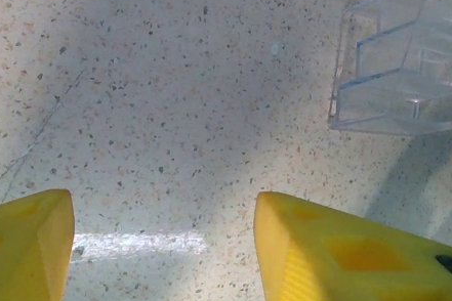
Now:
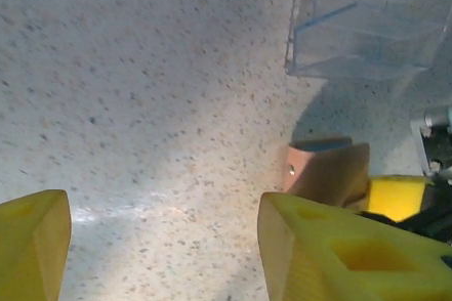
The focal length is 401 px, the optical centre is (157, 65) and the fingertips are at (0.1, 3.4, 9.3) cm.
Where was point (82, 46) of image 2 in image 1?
[155, 103]
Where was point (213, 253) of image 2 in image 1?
[260, 296]
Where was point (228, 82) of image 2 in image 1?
[277, 135]
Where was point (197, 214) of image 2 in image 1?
[247, 258]
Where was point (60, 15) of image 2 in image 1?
[139, 77]
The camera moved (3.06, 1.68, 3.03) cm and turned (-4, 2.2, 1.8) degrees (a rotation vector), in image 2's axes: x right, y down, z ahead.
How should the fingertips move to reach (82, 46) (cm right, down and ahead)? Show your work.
In image 1: (155, 103)
Lens distortion: small
With the camera's turn undone = (155, 103) rotated by (4, -2.2, -1.8) degrees = (140, 75)
Disparity in x = 140 - 82 = 58 px
Pixels from centre = 140 - 157 = -17 px
Depth = (focal length × move right - pixels from centre × move ahead) / disparity = (401 × 3.06 - (-17) × 3.03) / 58 = (1227.06 - (-51.51)) / 58 = 1278.57 / 58 = 22.0 cm
Right of the camera = (x - centre x) × depth / focal length = (82 - 157) × 22.0 / 401 = -4.1 cm
Down from the camera = (y - centre y) × depth / focal length = (46 - 65) × 22.0 / 401 = -1.0 cm
From the fingertips = (right, down, depth) - fingertips = (-4.1, -1.0, 22.0) - (0.1, 3.4, 9.3) = (-4.2, -4.4, 12.7) cm
Between the fingers? no
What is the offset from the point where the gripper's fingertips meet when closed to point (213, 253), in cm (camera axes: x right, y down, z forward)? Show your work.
In image 1: (260, 296)
Lens distortion: small
With the camera's turn undone = (260, 296) rotated by (4, -2.2, -1.8) degrees = (247, 255)
Disparity in x = 247 - 213 = 34 px
Pixels from centre = 247 - 157 = 90 px
Depth = (focal length × move right - pixels from centre × move ahead) / disparity = (401 × 3.06 - 90 × 3.03) / 34 = (1227.06 - 272.7) / 34 = 954.36 / 34 = 28.1 cm
Right of the camera = (x - centre x) × depth / focal length = (213 - 157) × 28.1 / 401 = 3.9 cm
Down from the camera = (y - centre y) × depth / focal length = (253 - 65) × 28.1 / 401 = 13.2 cm
From the fingertips = (right, down, depth) - fingertips = (3.9, 13.2, 28.1) - (0.1, 3.4, 9.3) = (3.8, 9.8, 18.8) cm
Between the fingers? no
